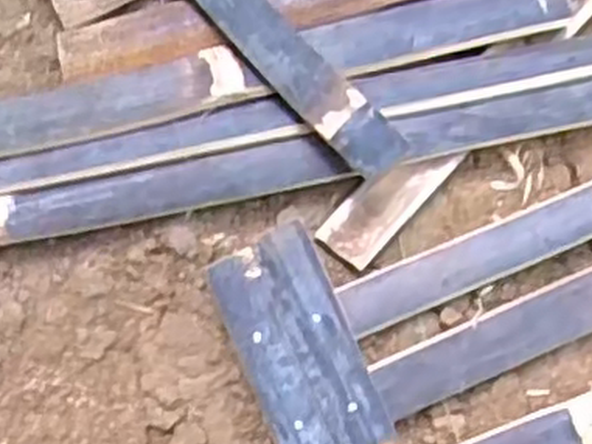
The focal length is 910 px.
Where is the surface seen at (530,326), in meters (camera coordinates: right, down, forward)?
(0.111, 0.050, 0.438)

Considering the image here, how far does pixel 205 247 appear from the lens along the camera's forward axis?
1.486ft

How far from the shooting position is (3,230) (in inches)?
17.14

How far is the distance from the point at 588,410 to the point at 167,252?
0.706 ft

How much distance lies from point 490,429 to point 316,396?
0.09 metres

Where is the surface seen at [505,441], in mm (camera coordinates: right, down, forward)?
(98, 104, 430)

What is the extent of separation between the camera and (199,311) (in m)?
0.45

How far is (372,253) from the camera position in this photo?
45.1 cm

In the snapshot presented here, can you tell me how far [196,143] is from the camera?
17.43 inches

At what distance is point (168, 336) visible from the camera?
44.4 cm

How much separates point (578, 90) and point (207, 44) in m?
0.18

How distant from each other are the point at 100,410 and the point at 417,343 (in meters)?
0.16

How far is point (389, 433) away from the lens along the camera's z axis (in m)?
0.42

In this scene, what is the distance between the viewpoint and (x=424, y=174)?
45.8cm

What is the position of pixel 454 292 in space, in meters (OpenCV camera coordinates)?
(0.076, 0.034, 0.445)

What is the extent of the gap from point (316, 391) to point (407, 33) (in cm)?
18.2

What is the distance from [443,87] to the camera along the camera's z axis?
0.45m

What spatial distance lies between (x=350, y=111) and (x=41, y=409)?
8.24 inches
